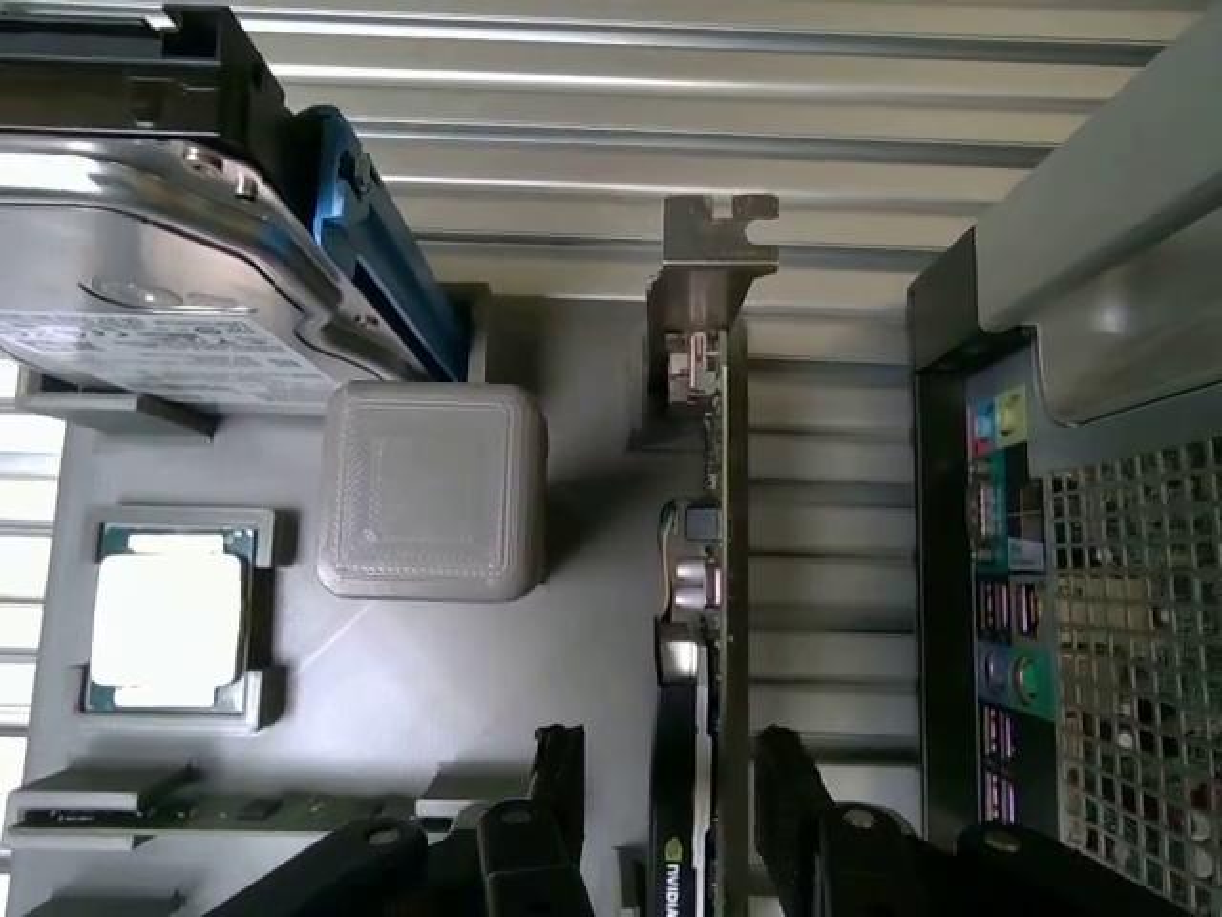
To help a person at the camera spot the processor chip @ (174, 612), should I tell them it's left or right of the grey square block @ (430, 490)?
Left
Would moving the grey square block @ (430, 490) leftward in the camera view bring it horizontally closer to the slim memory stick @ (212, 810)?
Yes
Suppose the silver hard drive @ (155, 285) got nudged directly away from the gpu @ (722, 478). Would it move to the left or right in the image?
Left
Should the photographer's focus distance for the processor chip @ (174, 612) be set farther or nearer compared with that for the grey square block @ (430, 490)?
Farther
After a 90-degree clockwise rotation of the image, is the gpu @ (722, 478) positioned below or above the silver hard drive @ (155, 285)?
Below
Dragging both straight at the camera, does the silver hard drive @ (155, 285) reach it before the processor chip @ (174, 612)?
Yes
